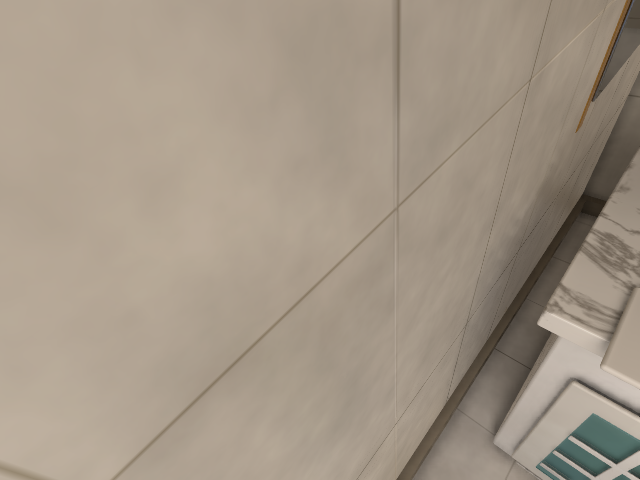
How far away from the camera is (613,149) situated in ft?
5.416

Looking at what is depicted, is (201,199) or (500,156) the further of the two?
(500,156)

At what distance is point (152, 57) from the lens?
0.441ft

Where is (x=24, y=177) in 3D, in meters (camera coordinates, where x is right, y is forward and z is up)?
(-0.099, 0.121, 0.021)

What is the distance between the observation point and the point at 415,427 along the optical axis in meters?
0.976

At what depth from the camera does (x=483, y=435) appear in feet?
4.086

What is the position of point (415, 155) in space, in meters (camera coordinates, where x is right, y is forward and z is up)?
(0.085, 0.322, 0.075)

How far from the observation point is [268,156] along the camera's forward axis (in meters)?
0.196

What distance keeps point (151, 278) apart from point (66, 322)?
0.122 ft

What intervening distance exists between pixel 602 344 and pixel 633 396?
19.6 cm

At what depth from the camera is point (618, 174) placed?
66.86 inches

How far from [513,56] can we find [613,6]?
45.5 centimetres

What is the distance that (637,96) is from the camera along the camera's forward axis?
148.0cm

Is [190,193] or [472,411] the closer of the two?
[190,193]

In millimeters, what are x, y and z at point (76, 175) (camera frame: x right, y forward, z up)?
(-89, 132, 24)

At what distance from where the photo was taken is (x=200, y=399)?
24.0 cm

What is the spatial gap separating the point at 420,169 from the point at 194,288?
237mm

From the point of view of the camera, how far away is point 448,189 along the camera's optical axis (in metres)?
0.417

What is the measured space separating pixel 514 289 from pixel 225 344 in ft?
4.556

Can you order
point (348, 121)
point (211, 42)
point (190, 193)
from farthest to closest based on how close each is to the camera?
point (348, 121), point (190, 193), point (211, 42)

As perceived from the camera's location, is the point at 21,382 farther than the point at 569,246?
No

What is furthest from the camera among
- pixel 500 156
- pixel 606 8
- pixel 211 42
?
pixel 606 8

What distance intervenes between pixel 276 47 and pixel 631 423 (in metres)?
0.931
